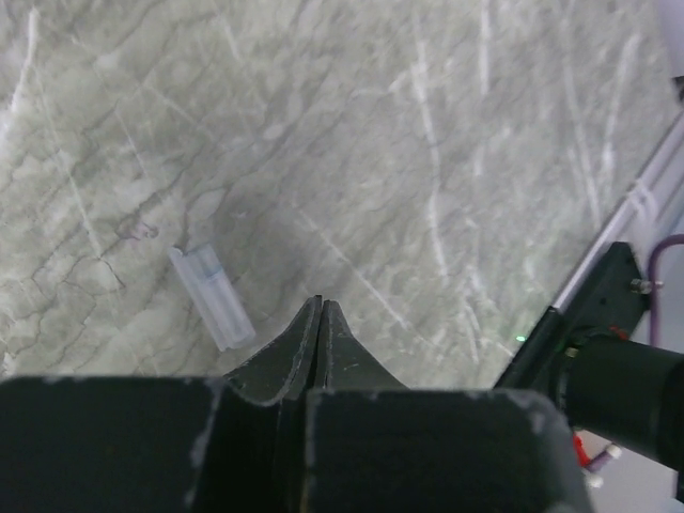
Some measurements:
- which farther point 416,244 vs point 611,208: point 611,208
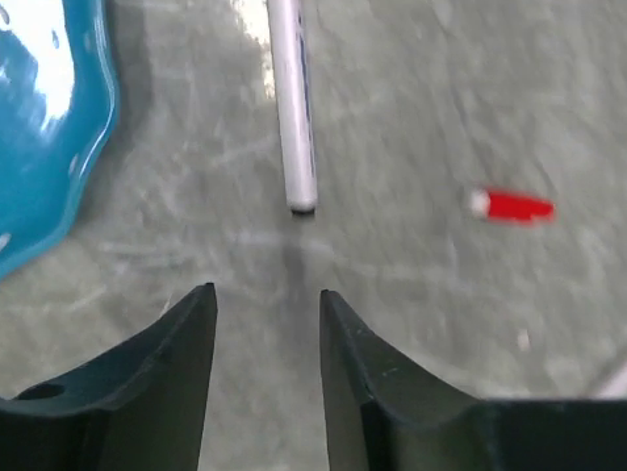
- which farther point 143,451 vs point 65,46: point 65,46
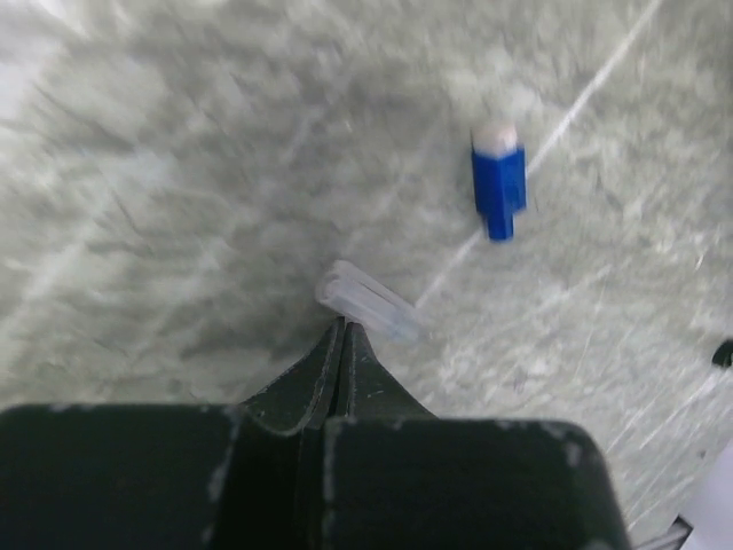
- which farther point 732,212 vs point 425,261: point 732,212
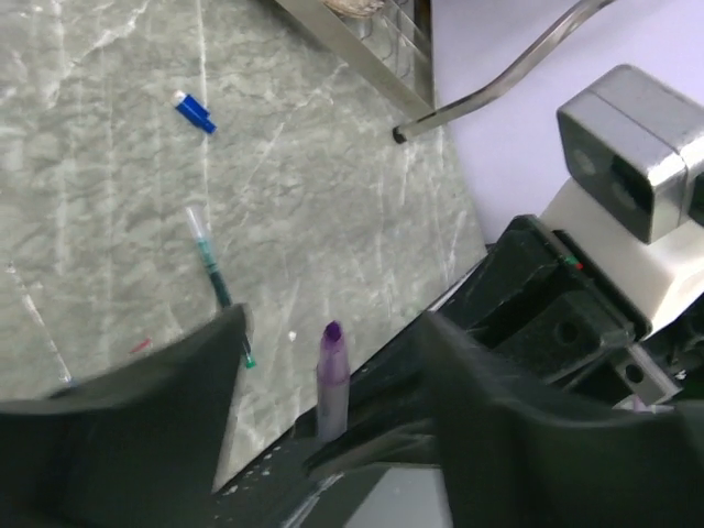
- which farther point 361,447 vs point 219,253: point 219,253
